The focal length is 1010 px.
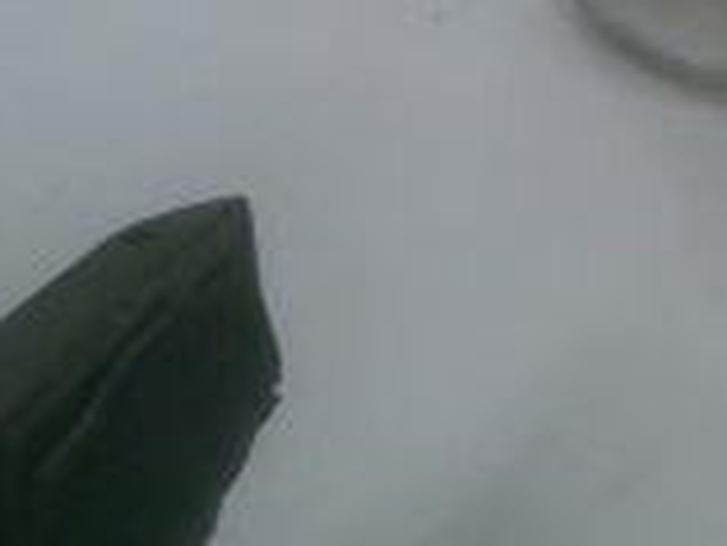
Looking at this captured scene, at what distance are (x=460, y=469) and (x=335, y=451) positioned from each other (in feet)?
0.065

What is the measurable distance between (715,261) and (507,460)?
0.062 meters

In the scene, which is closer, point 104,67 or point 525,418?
point 525,418

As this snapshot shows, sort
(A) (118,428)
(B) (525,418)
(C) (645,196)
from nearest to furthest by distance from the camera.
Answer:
(A) (118,428)
(B) (525,418)
(C) (645,196)

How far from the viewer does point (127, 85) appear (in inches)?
8.49

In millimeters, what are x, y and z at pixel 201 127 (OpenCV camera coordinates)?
(-30, -29, 209)

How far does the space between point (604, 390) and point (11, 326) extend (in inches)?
4.62

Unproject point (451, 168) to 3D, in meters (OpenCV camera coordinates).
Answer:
(0.018, -0.021, 0.205)

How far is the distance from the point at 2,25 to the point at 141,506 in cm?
17.1

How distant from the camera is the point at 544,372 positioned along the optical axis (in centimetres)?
17.6

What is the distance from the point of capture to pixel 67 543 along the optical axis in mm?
70

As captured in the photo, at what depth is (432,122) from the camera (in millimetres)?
212

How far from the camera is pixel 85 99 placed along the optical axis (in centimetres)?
21.3

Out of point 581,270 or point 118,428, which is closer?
point 118,428

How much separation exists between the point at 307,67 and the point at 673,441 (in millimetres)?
111

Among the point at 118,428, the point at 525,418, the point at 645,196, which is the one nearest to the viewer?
the point at 118,428

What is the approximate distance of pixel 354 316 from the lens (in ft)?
0.599

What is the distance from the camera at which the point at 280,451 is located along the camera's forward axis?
16.7 centimetres

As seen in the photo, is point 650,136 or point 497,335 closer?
point 497,335

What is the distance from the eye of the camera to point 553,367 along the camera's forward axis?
6.94 inches

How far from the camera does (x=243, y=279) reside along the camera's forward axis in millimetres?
91

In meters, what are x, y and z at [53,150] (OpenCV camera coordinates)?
(-0.056, -0.023, 0.204)
